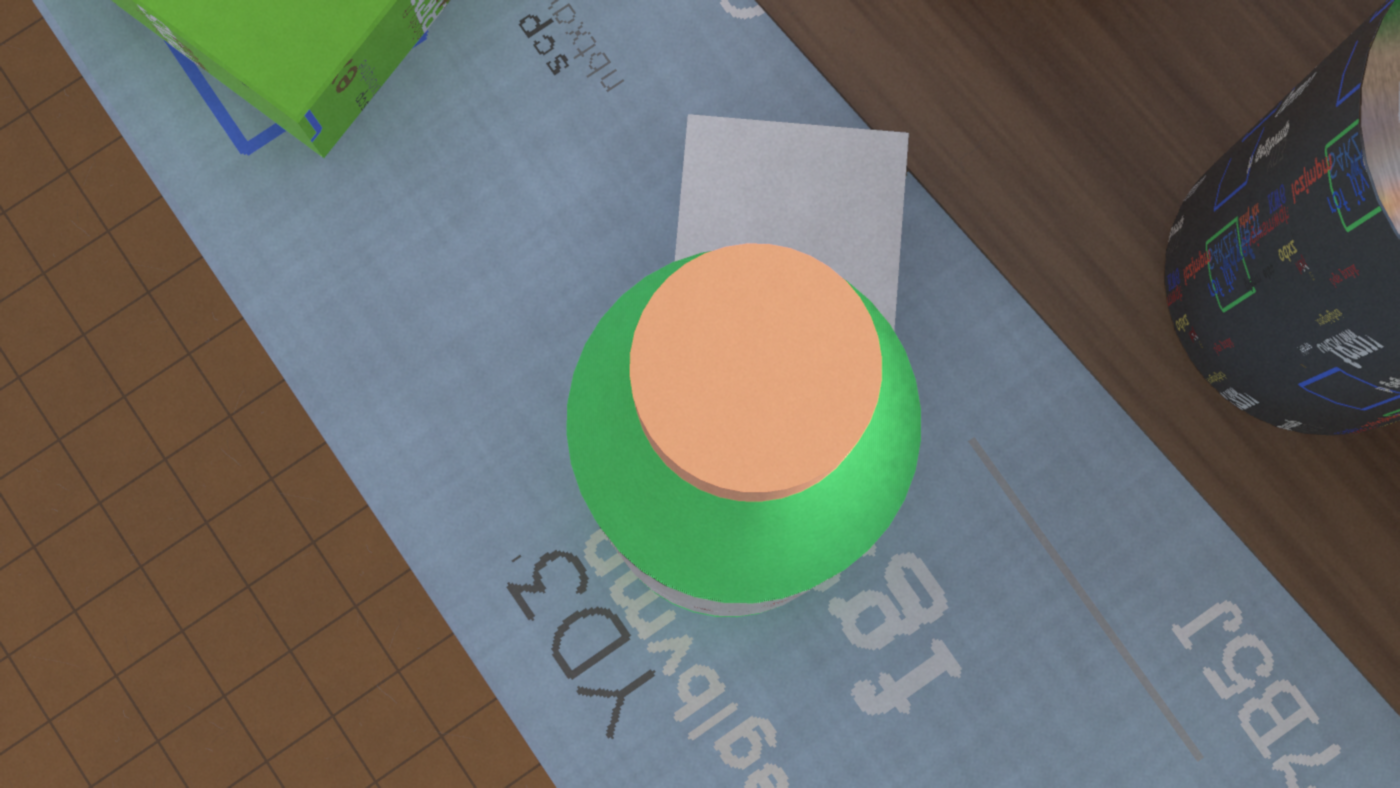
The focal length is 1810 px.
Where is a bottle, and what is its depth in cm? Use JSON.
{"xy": [743, 427], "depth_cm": 21.5}
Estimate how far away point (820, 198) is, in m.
0.366
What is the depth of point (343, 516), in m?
1.181
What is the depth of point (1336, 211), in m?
0.284
